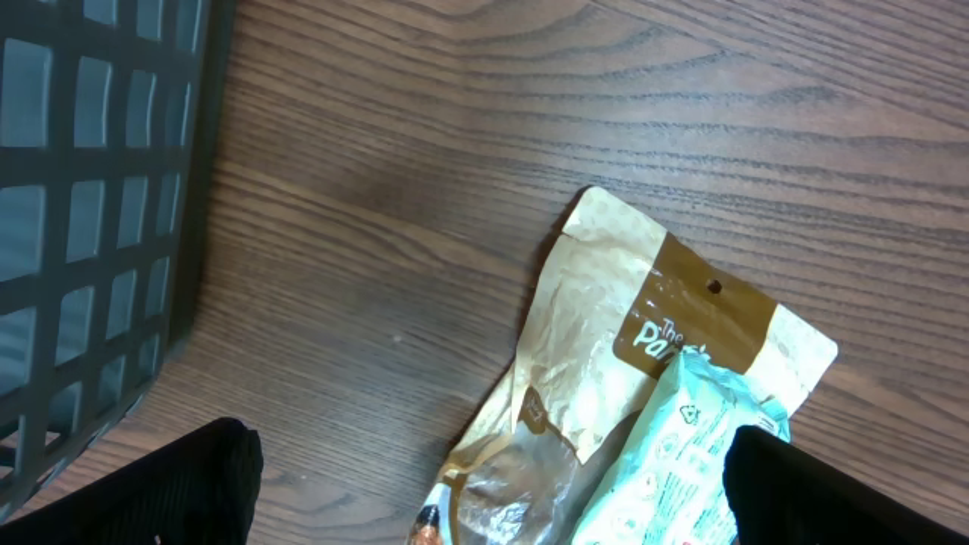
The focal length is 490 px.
Prompt: How far ahead, along the approach direction, is the brown pouch seen at [633, 300] from the gripper fingers, in centimeters?
Response: 12.3 cm

Prompt: how much do we shift the wrist sideways to center the fingers on the brown pouch seen at [633, 300]
Answer in centimeters.
Response: Right 6.7 cm

